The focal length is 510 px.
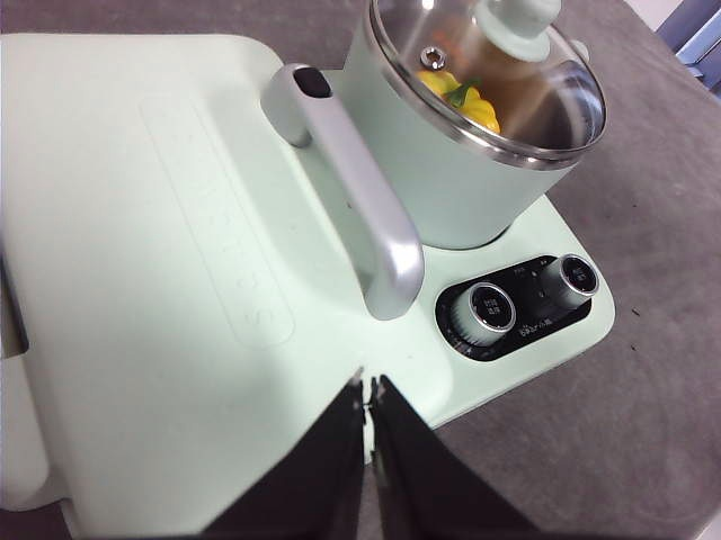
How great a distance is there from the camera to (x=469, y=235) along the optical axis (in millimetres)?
321

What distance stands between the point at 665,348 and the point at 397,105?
1.113ft

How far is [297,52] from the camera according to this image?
467 millimetres

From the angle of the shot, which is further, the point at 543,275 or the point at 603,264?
the point at 603,264

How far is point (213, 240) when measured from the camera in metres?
0.236

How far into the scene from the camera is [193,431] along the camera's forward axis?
0.191 meters

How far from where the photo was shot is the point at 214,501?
0.598ft

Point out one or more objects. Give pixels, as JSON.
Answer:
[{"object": "seated round clear glass lid", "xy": [488, 79]}]

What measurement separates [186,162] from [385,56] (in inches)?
4.49

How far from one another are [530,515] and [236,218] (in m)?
0.251

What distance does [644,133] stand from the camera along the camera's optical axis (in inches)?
25.27

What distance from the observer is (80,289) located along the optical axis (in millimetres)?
202

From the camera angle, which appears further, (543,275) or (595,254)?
(595,254)

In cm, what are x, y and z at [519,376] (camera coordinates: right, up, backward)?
(8.7, -6.1, -29.7)

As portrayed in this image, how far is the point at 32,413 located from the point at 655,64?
2.872 ft

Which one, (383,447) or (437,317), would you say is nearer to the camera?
(383,447)

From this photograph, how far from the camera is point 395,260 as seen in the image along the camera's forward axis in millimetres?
224

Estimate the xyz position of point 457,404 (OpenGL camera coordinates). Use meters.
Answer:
(0.047, -0.071, -0.271)
